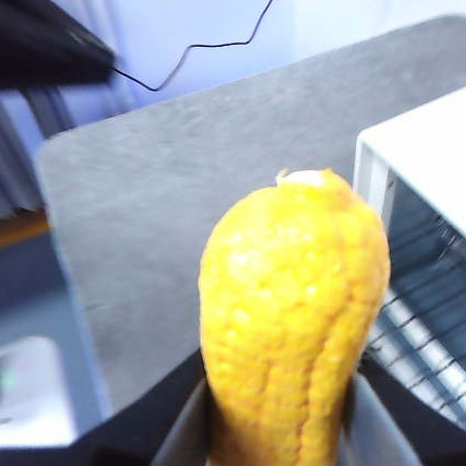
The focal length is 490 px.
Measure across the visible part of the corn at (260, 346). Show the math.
True size ≈ 3.4 cm
Opposite edges: (201, 346), (365, 346)
Size in pixels = 365 - 201 = 164 px
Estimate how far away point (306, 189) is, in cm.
9.4
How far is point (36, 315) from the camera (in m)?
1.451
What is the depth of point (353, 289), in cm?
9.0
